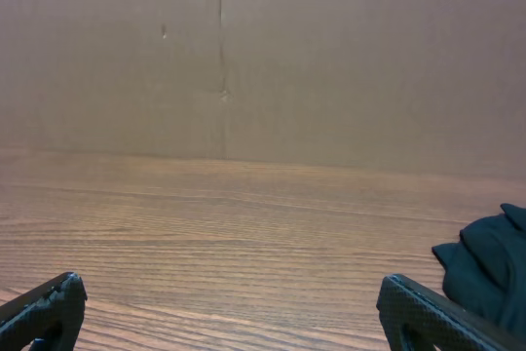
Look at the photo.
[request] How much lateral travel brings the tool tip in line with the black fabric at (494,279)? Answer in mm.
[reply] right: 263 mm
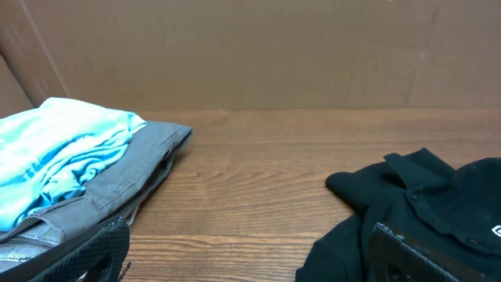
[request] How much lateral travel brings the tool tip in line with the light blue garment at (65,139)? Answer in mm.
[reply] left: 227 mm
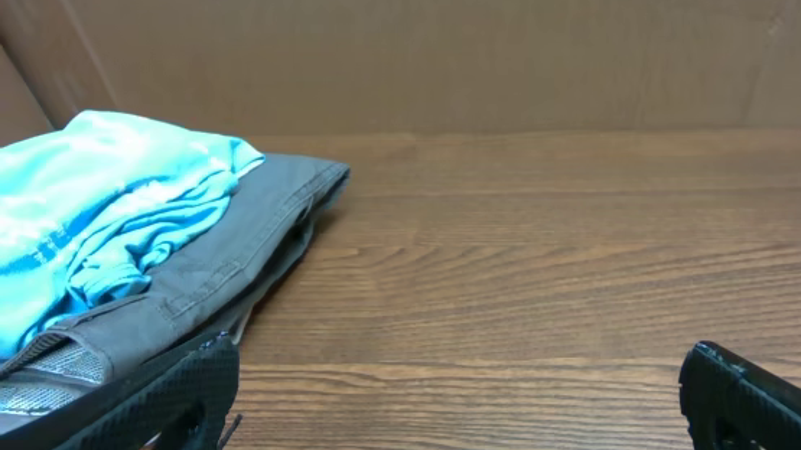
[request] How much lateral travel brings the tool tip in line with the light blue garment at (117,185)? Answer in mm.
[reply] left: 230 mm
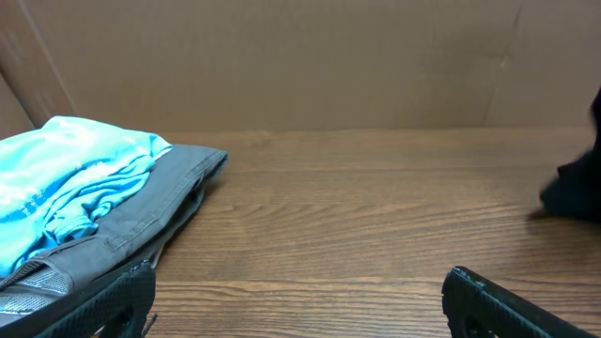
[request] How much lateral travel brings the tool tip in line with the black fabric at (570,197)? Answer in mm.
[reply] right: 305 mm
